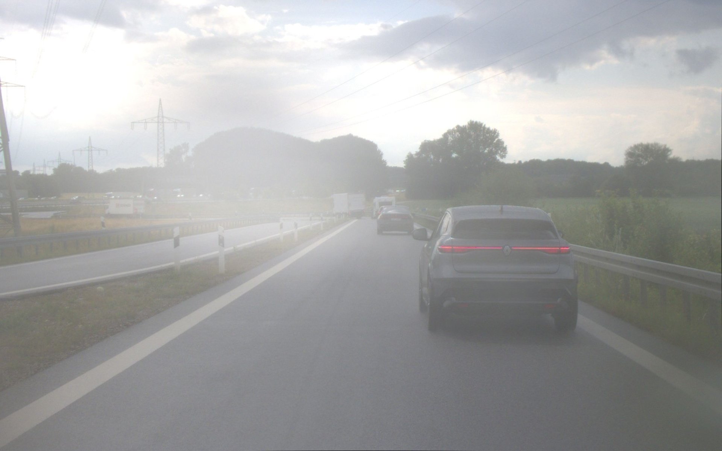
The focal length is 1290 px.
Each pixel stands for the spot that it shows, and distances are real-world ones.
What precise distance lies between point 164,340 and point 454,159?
3777 mm

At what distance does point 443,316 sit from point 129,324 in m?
4.74

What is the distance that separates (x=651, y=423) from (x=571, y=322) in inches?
195

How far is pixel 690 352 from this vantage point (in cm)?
1377

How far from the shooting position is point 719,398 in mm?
10431

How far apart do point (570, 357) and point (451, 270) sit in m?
1.59

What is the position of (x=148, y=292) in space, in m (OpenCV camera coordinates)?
(-3.73, 1.27, 22.89)

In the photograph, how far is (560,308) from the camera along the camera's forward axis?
46.1ft

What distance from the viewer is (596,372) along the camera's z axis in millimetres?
11776

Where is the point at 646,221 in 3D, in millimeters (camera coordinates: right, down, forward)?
(7858, 21, 35197)

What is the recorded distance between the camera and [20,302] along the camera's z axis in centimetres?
2026

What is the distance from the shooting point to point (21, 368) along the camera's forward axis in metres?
12.1

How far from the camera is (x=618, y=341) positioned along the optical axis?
1442cm

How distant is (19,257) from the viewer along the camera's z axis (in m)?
40.1

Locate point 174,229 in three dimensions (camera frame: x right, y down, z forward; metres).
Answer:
(-4.12, 0.19, 28.83)

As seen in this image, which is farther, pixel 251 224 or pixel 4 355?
pixel 251 224

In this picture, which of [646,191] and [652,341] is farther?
[646,191]

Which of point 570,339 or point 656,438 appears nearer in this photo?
point 656,438

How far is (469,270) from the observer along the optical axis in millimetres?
14129

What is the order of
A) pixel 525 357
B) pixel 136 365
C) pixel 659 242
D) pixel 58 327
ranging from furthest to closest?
pixel 659 242 > pixel 58 327 > pixel 525 357 > pixel 136 365

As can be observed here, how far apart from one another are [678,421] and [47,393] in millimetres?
4829

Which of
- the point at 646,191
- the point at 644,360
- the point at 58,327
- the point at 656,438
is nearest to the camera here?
the point at 656,438

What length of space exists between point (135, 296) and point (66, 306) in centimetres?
259
